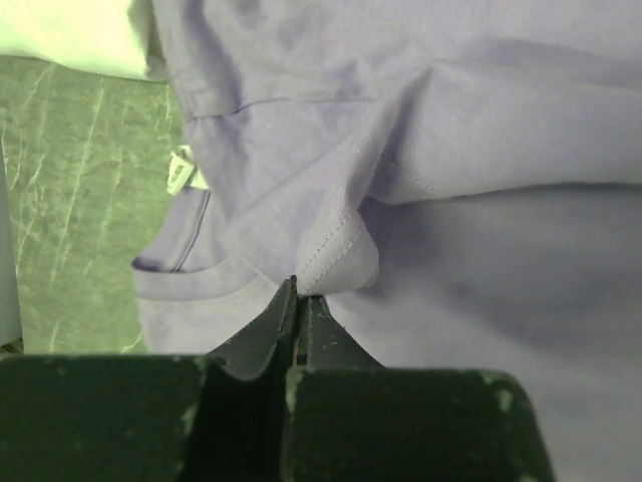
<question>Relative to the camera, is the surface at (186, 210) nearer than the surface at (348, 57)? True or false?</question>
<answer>False.</answer>
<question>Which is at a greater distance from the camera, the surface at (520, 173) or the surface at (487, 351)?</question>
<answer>The surface at (487, 351).</answer>
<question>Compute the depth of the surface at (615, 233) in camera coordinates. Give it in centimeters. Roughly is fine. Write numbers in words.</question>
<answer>Fourteen centimetres.</answer>
